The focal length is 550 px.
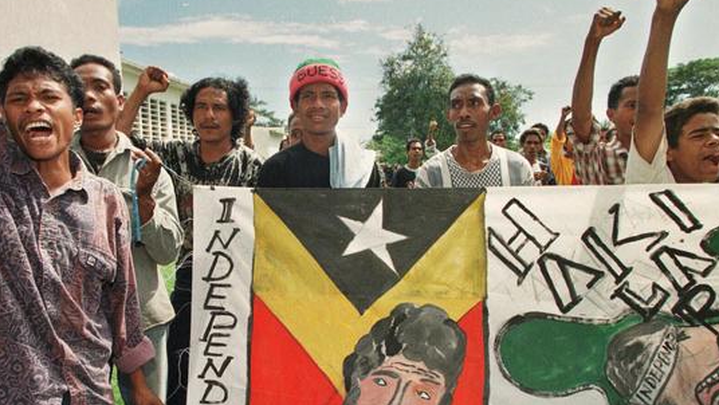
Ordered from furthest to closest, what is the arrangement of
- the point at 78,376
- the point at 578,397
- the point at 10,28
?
the point at 10,28
the point at 578,397
the point at 78,376

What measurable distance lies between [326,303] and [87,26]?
1060 cm

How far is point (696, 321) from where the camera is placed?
2.12m

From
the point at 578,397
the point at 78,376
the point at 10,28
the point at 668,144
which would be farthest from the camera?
the point at 10,28

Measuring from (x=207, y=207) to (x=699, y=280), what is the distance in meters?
1.97

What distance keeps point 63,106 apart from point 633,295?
2125 millimetres

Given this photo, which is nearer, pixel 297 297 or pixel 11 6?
pixel 297 297

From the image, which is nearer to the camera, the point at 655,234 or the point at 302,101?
the point at 655,234

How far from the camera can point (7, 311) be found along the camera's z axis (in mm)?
1453

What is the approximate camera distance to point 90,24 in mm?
10678

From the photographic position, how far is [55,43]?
9588 millimetres

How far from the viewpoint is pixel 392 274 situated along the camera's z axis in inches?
86.9

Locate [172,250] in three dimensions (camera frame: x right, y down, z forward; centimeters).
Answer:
(-74, 19, 214)

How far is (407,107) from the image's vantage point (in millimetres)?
43468

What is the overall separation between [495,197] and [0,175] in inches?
68.4

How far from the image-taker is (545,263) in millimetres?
2194

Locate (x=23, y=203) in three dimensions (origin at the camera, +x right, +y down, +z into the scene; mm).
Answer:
(-956, 2, 1541)

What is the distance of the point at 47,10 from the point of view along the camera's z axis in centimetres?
933

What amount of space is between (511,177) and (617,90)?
814mm

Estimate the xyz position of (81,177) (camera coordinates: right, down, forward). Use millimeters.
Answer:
(-869, -77, 1695)

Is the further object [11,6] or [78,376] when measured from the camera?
[11,6]

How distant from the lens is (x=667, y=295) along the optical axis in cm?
214

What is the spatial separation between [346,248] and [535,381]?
34.8 inches
